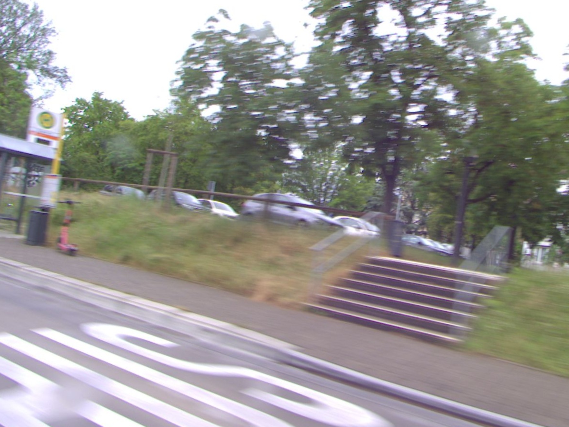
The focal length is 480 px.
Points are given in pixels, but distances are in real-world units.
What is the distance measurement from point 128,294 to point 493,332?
5.50 meters

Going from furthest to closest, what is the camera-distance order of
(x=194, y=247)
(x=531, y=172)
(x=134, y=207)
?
(x=531, y=172)
(x=134, y=207)
(x=194, y=247)

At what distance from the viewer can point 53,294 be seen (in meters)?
8.01

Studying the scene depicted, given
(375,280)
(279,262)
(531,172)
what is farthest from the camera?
(531,172)

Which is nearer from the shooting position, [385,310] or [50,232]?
[385,310]

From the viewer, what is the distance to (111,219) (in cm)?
1398

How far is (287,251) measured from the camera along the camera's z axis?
35.0ft

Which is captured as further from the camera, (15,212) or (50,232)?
(15,212)

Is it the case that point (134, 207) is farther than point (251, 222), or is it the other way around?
point (134, 207)

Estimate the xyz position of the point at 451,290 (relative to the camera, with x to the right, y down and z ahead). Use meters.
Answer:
(2.90, 1.28, 7.88)

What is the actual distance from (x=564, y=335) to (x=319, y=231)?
20.5 ft

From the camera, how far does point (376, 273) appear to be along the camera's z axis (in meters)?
9.17

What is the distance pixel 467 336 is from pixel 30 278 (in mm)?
7293

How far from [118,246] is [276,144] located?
4.66m

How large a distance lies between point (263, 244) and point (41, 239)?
6178 millimetres

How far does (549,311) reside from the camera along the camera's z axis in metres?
6.99

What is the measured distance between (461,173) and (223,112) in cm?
1157

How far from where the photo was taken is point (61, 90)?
36.8 m

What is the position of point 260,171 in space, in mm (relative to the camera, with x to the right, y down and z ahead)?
(-489, -883, 10655)

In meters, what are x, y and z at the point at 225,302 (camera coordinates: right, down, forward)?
(-0.94, 1.40, 7.91)

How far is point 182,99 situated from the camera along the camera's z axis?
50.1 ft

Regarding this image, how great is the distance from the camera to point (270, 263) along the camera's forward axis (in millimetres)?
10173

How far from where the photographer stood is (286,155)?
36.4ft
